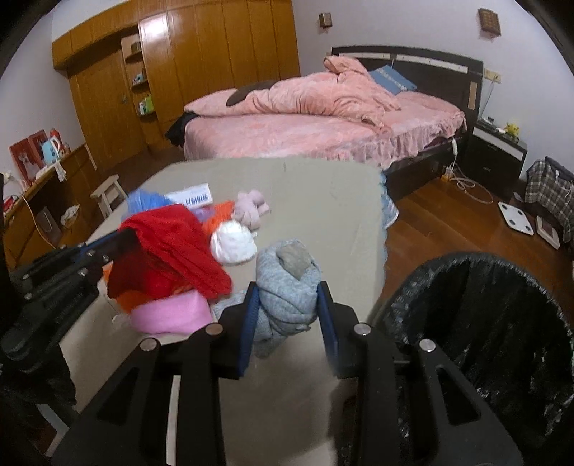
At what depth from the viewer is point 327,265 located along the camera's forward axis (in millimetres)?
249

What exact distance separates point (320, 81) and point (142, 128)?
2.853m

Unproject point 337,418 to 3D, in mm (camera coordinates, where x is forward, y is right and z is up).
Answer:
(126, 39, -146)

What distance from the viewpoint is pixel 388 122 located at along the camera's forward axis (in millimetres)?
877

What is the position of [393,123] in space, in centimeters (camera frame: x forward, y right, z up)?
(87.9, 50.8, 54.0)

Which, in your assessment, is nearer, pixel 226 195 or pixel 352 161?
pixel 226 195

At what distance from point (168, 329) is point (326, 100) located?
1052 millimetres

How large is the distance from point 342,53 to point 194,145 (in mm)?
2331

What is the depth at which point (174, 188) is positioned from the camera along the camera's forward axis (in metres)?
0.444

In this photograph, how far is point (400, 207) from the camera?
1.095m

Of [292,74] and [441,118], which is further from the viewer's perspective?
[292,74]

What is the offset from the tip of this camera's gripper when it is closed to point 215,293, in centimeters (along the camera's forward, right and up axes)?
(8.0, -7.4, -2.3)

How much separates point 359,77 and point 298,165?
1193 millimetres

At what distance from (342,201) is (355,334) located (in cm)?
28.6

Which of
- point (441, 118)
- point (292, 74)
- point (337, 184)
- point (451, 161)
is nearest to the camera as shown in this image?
point (337, 184)

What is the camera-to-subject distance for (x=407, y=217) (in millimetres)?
1032

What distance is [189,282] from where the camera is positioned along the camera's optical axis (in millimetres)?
198

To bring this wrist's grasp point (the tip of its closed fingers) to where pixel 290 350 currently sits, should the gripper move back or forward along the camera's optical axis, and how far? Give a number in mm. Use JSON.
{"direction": "forward", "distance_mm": 51}

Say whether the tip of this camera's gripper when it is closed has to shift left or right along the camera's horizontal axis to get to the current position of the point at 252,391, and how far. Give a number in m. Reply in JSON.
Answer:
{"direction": "left", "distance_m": 0.032}

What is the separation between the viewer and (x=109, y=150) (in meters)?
2.442

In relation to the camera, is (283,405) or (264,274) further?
(283,405)

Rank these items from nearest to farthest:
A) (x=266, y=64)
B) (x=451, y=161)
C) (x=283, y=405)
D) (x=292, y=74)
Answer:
(x=283, y=405) → (x=451, y=161) → (x=266, y=64) → (x=292, y=74)

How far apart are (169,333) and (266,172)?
34.3 cm

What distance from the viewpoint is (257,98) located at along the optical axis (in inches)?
42.17

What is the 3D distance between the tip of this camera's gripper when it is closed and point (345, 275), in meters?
0.124

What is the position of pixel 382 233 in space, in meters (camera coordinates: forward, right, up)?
(0.295, 0.135, 0.002)

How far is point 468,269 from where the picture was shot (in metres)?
0.197
